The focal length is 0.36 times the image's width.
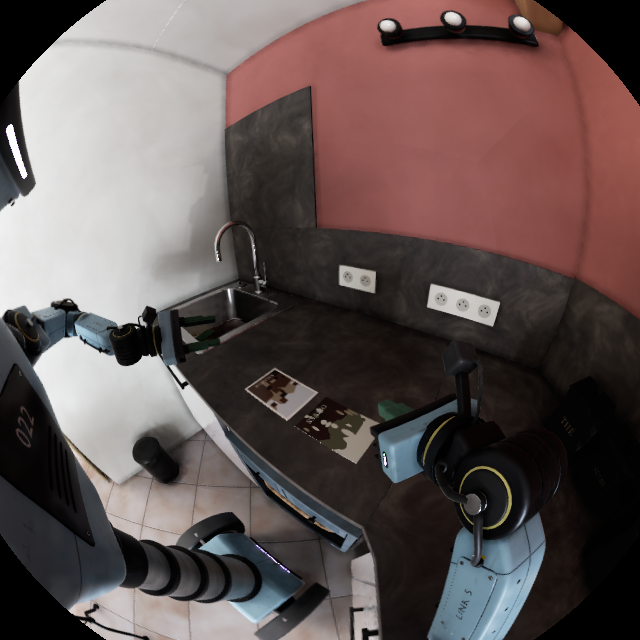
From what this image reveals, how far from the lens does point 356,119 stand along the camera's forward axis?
1.803ft

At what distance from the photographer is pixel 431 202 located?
55.2 centimetres

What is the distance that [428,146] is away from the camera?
1.557 feet

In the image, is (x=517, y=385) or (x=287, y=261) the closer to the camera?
(x=517, y=385)

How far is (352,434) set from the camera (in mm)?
414

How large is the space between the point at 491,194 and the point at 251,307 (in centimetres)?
107.8

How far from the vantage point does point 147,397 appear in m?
0.994

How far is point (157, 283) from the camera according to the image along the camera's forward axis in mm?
933

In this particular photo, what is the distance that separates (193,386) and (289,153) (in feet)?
2.916

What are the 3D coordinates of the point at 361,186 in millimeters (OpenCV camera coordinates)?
(135, -435, 662)

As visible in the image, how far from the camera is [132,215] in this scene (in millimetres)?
725

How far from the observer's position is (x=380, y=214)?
0.668 metres

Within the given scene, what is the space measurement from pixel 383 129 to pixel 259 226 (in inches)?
28.03

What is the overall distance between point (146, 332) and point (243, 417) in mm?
275

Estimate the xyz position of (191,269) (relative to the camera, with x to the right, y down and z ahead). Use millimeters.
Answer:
(-672, -264, 1066)

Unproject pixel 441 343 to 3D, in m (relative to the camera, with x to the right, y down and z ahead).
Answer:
(0.386, 0.075, 0.666)

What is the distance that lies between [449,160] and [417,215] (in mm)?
199

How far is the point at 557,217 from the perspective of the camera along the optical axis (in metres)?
0.327

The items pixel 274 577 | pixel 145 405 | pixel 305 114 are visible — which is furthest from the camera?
pixel 145 405

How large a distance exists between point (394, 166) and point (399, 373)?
599 millimetres

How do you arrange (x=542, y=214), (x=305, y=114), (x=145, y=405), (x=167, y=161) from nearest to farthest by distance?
(x=542, y=214), (x=305, y=114), (x=167, y=161), (x=145, y=405)

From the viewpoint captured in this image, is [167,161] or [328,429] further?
[167,161]

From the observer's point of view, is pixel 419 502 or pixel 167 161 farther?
pixel 167 161
